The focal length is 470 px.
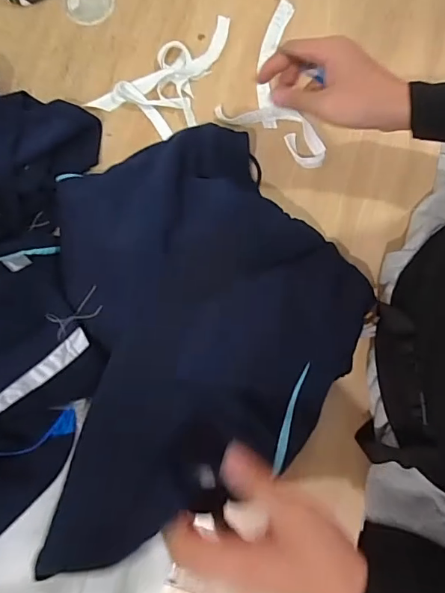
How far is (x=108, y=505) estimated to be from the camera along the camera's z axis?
0.422m

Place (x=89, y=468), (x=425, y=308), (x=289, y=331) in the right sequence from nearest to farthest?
(x=425, y=308)
(x=89, y=468)
(x=289, y=331)

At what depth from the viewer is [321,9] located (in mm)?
590

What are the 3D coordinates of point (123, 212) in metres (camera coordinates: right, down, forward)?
(-0.106, -0.095, 0.513)

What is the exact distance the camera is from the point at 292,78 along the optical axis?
0.471 metres

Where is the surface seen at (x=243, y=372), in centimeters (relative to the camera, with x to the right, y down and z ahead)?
(2.4, 7.3, 48.4)

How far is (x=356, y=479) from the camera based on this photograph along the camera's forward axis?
0.528 m

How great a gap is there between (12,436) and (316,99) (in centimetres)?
42.1

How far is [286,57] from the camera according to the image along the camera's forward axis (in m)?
0.447

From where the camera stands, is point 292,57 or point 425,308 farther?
point 292,57

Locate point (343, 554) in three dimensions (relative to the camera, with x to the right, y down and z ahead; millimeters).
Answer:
(92, 188, 363)

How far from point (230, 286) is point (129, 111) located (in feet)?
0.899

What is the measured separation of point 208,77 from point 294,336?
1.168ft

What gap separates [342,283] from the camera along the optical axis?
50.6cm

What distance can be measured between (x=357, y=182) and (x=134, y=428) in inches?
14.74

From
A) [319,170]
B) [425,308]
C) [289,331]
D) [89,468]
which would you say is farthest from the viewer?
[319,170]

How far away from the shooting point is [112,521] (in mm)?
412

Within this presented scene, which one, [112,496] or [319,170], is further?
[319,170]

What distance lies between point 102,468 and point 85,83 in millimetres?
466

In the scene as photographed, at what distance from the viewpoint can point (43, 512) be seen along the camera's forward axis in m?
0.420

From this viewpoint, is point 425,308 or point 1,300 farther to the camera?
point 1,300

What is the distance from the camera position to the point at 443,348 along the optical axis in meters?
0.372

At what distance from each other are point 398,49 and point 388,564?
2.071ft
